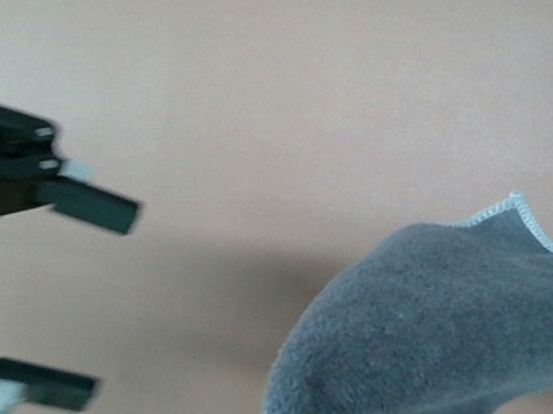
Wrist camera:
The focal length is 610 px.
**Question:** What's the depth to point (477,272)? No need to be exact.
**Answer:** 21 cm.

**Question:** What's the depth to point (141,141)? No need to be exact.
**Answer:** 69 cm.

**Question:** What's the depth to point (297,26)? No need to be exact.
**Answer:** 61 cm.

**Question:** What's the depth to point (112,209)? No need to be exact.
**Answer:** 37 cm.

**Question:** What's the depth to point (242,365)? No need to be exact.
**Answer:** 62 cm.

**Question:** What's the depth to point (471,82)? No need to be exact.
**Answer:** 52 cm.

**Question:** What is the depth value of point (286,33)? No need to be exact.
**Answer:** 61 cm.

